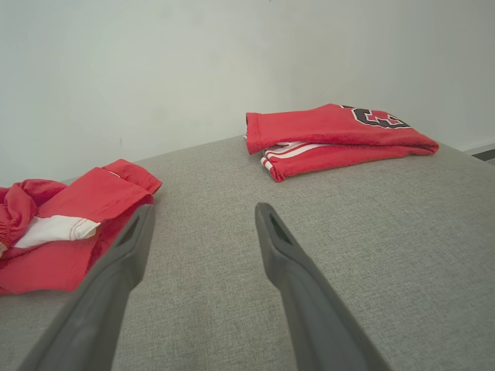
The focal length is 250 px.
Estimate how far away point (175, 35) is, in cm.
50.8
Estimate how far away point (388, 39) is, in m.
0.559
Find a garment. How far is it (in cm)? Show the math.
Location: (329, 137)
Edge pixels: (247, 149), (415, 130)
Size in the image = √((415 - 247)² + (149 - 130)²) = 169 px
Physical size ≈ 20.8 cm
Depth = focal length · physical size / size in the image = 250 · 20.8 / 169 = 30.8 cm
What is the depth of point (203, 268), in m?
0.204
